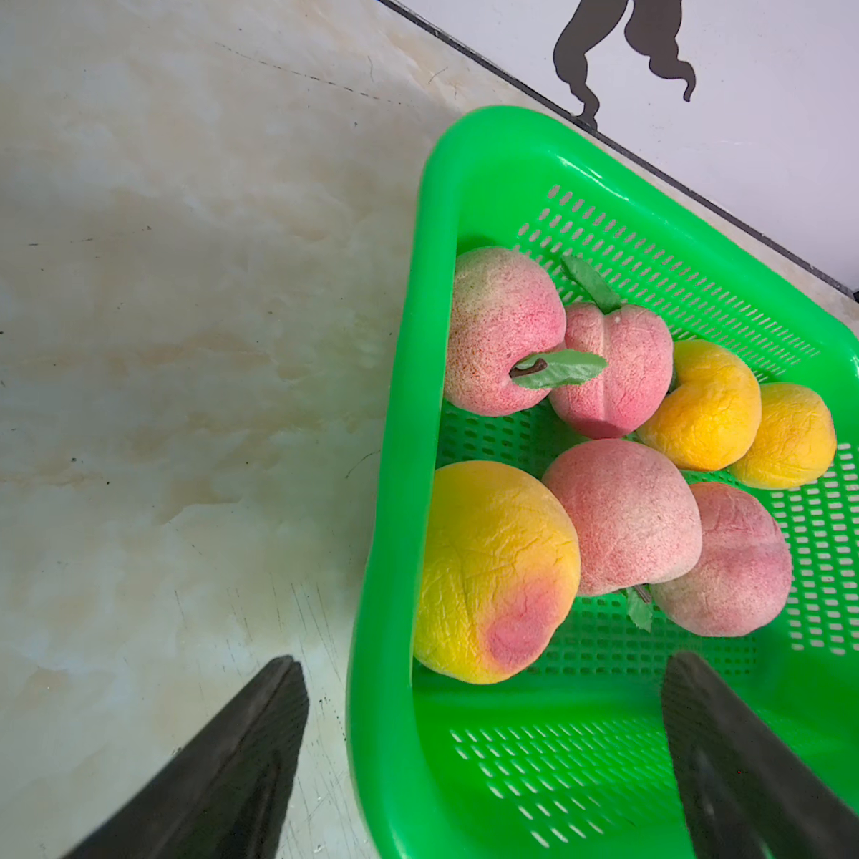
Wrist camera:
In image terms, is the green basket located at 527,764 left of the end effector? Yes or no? no
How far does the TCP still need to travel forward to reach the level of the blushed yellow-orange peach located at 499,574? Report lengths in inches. 2.2 in ahead.
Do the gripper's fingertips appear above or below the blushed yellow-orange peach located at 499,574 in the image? The gripper's fingertips appear below the blushed yellow-orange peach located at 499,574 in the image.
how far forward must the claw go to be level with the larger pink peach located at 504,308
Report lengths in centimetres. 13.1 cm.
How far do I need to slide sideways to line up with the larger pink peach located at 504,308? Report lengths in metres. About 0.011 m right, I think.
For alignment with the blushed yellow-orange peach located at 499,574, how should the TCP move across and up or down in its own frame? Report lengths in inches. You'd move 0.3 in right and 1.1 in down.
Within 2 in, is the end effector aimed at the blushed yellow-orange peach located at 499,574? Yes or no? yes
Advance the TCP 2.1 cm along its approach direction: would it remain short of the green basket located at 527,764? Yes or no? yes
